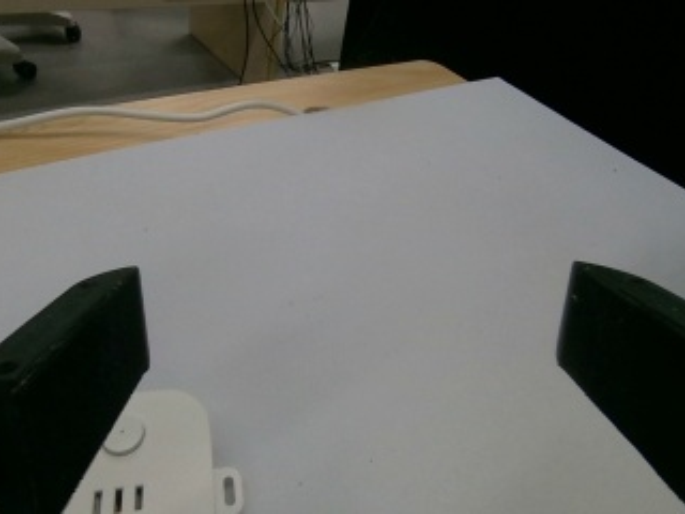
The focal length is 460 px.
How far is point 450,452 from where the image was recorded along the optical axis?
22.2 centimetres

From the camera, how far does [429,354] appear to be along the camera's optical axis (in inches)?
10.22

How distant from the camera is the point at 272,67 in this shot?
5.126ft

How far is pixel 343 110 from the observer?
0.44m

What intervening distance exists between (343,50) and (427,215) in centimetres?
128.4

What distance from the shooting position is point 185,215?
0.29 m

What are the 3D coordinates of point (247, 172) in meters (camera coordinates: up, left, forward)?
(0.062, 0.070, 0.335)

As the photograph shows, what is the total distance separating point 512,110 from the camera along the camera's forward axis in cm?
52.8

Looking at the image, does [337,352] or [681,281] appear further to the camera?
[681,281]

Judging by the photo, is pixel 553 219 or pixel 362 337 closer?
pixel 362 337

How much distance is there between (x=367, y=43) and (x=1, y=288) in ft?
4.51

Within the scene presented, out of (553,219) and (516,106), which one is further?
(516,106)

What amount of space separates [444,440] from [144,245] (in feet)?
0.63

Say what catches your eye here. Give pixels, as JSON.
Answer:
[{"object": "white cable", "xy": [63, 114]}]

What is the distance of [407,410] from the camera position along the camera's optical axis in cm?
23.2

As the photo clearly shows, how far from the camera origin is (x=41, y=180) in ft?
0.91

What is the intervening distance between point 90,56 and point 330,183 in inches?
62.88

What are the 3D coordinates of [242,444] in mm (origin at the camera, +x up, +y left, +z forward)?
(-82, 44, 199)
